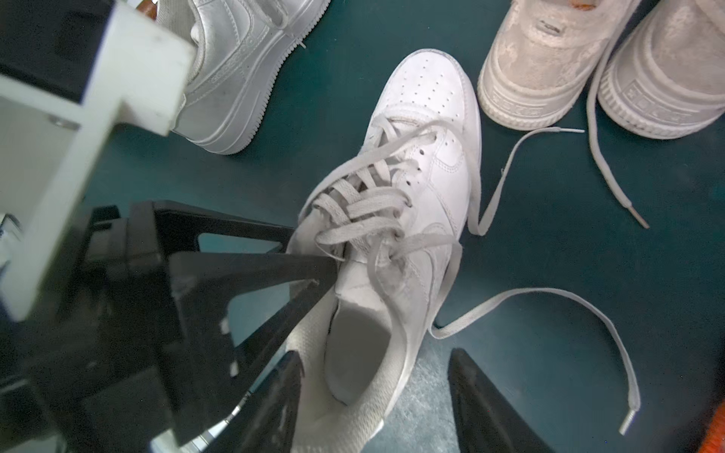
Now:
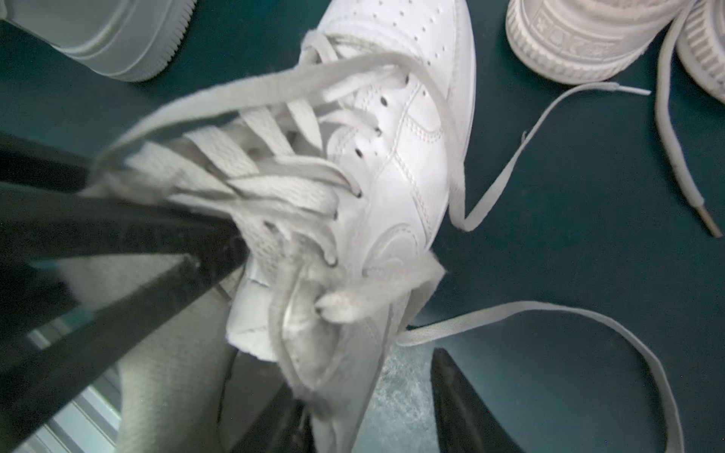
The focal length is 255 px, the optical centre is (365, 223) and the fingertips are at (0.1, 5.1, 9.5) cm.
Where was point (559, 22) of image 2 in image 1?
[505, 98]
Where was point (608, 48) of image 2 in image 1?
[540, 110]
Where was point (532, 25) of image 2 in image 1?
[491, 99]
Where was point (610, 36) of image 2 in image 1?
[538, 104]
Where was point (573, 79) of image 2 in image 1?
[526, 128]
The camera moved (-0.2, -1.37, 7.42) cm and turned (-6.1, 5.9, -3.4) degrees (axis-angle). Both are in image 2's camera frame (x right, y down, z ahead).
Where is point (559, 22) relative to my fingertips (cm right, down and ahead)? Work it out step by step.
Match in image 1: (505, 98)
Lens distortion: small
Without the rotation = (505, 98) rotated by (6.1, -5.9, 3.4) degrees = (487, 78)
Disparity in x = 487 − 559 = -72 px
Pixels from centre = 487 − 365 = 122 px
Depth = (focal length × move right − pixels from centre × move ahead) / disparity = (255 × (-0.2) − 122 × 7.42) / (-72) = (-51 − 905.24) / (-72) = -956.24 / (-72) = 13.3 cm
Right of the camera ≈ 10.2 cm
Down from the camera ≈ -9.9 cm
From the fingertips = (right, down, depth) − fingertips = (10.2, -9.9, 13.3) − (0.1, 5.1, 9.5) = (10.1, -15.0, 3.8) cm
Between the fingers? no
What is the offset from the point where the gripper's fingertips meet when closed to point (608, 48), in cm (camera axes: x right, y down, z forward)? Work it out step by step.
Match in image 1: (540, 110)
Lens distortion: small
Without the rotation = (540, 110) rotated by (6.1, -5.9, 3.4) degrees = (518, 94)
Disparity in x = 518 − 608 = -90 px
Pixels from centre = 518 − 365 = 153 px
Depth = (focal length × move right − pixels from centre × move ahead) / disparity = (255 × (-0.2) − 153 × 7.42) / (-90) = (-51 − 1135.26) / (-90) = -1186.26 / (-90) = 13.2 cm
Right of the camera ≈ 12.7 cm
Down from the camera ≈ -8.5 cm
From the fingertips = (right, down, depth) − fingertips = (12.7, -8.5, 13.2) − (0.1, 5.1, 9.5) = (12.6, -13.6, 3.7) cm
Between the fingers? no
